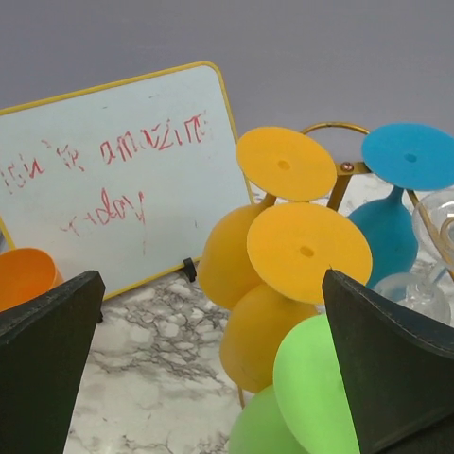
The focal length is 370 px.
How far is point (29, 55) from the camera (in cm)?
57.1
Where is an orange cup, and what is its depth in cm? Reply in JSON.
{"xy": [22, 273], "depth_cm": 43.3}
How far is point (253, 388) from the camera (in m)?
0.301
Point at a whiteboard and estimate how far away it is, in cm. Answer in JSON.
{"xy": [114, 179], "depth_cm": 51.0}
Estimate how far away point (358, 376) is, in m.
0.111
